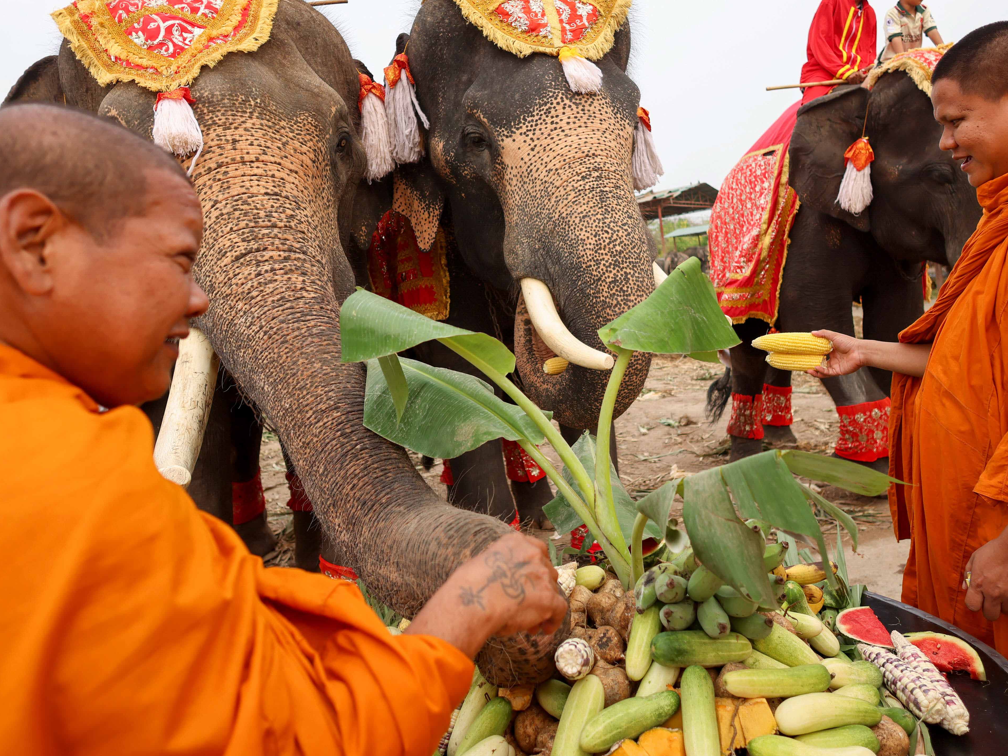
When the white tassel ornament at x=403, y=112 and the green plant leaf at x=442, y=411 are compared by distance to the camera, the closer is the green plant leaf.
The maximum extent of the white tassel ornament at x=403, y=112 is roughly 0.4 m.
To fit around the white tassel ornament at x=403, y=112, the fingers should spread 0.1 m.
